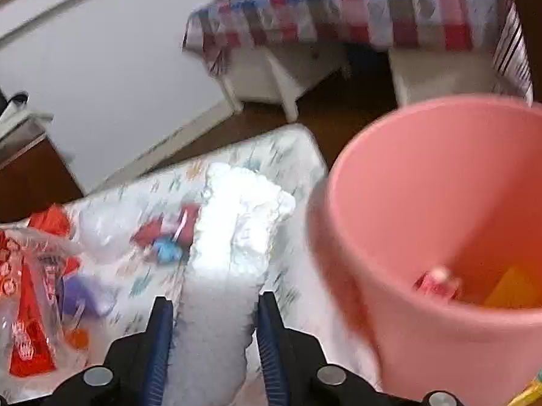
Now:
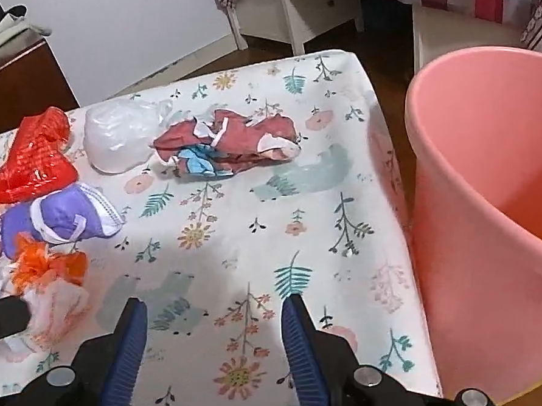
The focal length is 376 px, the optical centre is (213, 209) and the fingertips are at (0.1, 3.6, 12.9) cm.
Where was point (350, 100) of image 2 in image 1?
[296, 178]
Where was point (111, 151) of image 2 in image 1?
[102, 245]
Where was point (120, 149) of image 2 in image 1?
[109, 243]
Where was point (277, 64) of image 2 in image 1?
[239, 147]
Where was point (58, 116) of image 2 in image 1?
[59, 214]
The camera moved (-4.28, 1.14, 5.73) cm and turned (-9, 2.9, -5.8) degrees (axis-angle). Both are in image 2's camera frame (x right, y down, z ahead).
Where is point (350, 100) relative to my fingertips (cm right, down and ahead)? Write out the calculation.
Same point in image 1: (296, 178)
Lens distortion: too large to triangulate
Estimated depth: about 26.2 cm
Right of the camera: about 10.3 cm
Down from the camera: about -8.2 cm
Offset = (right, down, depth) - fingertips = (10.3, -8.2, 26.2) - (0.1, 3.6, 12.9) = (10.2, -11.8, 13.3) cm
Would the fingertips close on that exact spot? no
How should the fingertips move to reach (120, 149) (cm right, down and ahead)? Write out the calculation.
Same point in image 1: (109, 243)
Lens distortion: small
Without the rotation = (109, 243) rotated by (9, -2.9, 5.8) degrees = (88, 172)
Disparity in x = 88 - 120 = -32 px
Pixels from centre = 88 - 213 = -125 px
Depth = (focal length * move right - pixels from centre * move ahead) / disparity = (376 * (-4.28) - (-125) * 5.73) / (-32) = (-1609.28 - (-716.25)) / (-32) = -893.03 / (-32) = 27.9 cm
Right of the camera: about -7.2 cm
Down from the camera: about -4.6 cm
Offset = (right, down, depth) - fingertips = (-7.2, -4.6, 27.9) - (0.1, 3.6, 12.9) = (-7.3, -8.2, 15.0) cm
Would the fingertips close on that exact spot? no
